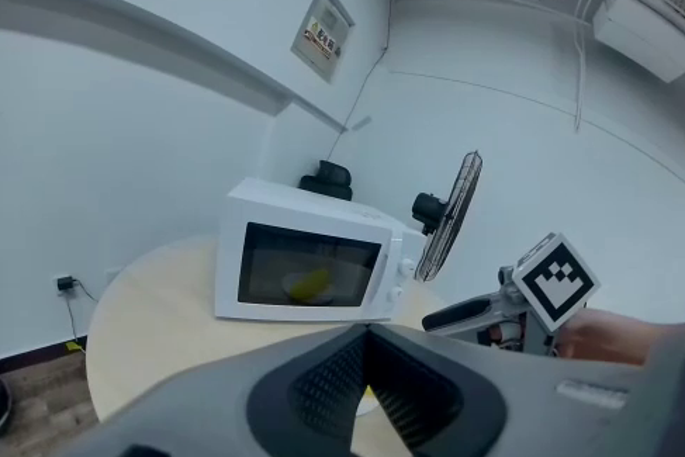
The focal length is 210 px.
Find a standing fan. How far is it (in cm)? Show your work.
Pixel: (449, 218)
Opposite edges: (413, 202), (462, 221)
Size in pixels = √((462 - 413)² + (221 - 202)²) = 53 px
Real size ≈ 30.1 cm
Distance = focal length × real size / size in pixels = 210 × 30.1 / 53 = 119.3 cm
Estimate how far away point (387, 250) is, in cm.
46.1
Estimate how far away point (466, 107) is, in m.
1.450
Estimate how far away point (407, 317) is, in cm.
59.8
